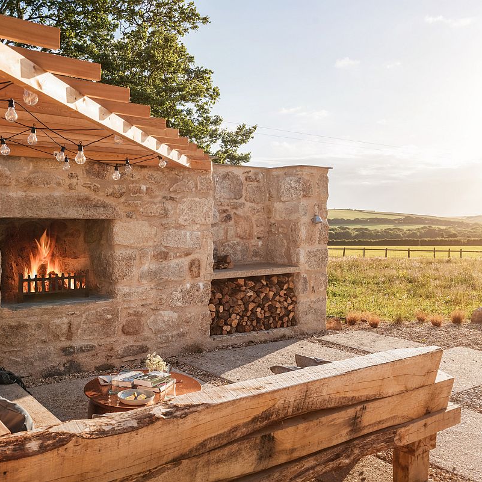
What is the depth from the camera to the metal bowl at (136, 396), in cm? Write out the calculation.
Edge pixels: (117, 396), (155, 396)
Physical span across the line of sight ≈ 23.0 cm
Apparent span = 155 - 117 = 38 px
Focal length ≈ 500 px
Depth = focal length · physical span / apparent span = 500 · 23.0 / 38 = 302.6 cm
